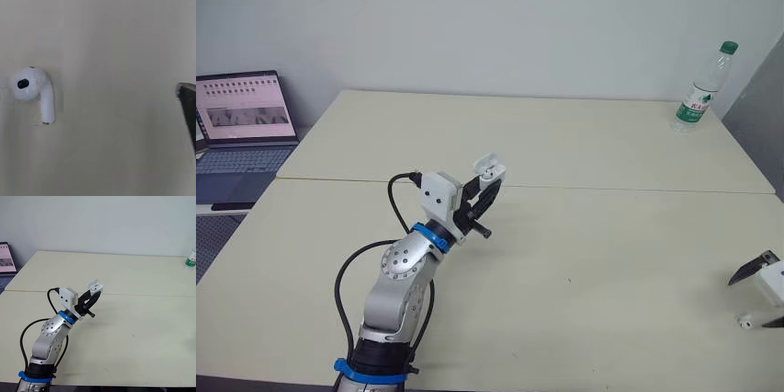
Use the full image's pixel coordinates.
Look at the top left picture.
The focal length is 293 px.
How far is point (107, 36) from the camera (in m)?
0.125
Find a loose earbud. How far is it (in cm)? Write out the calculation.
Location: (30, 89)
Edges: (18, 73), (54, 106)
Size in pixels = sqrt((54 - 18)^2 + (106 - 73)^2) = 49 px
Physical size: about 2.1 cm
Distance = focal length * physical size / size in pixels = 293 * 2.1 / 49 = 12.6 cm
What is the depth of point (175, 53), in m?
0.123
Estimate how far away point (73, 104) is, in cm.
12.7
